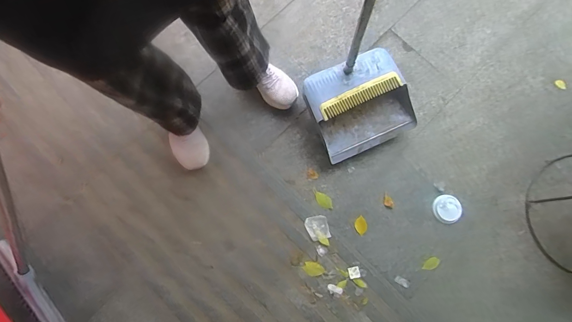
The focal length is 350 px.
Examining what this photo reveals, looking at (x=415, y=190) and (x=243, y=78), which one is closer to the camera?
(x=243, y=78)

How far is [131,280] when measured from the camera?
1.039m

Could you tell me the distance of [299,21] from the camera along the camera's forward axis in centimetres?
120.4

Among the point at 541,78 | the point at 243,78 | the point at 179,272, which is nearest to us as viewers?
the point at 243,78

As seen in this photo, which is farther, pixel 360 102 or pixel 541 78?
pixel 541 78

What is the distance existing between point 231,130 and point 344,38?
1.580 feet

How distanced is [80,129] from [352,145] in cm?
86.3

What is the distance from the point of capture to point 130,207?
42.63 inches

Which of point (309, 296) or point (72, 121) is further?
point (72, 121)

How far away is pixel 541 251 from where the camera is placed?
106.8 centimetres

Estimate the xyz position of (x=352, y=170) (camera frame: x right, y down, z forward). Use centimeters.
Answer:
(20.8, 3.1, 110.2)

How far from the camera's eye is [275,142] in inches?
44.36

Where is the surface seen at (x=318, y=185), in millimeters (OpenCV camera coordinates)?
(99, 77, 1093)

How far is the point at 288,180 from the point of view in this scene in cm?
109.6

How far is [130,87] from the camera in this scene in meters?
0.686

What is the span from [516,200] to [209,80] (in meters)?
1.037

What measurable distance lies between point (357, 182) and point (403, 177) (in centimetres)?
14.4

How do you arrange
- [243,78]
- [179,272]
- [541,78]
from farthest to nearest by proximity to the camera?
[541,78] > [179,272] > [243,78]

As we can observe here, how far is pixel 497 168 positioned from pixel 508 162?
0.127ft

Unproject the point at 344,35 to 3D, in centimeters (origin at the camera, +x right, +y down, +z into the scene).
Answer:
(19.6, -41.6, 117.4)

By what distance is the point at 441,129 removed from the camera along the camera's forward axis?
44.74 inches

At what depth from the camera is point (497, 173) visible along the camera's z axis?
3.600 feet

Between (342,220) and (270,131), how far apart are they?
0.359 m
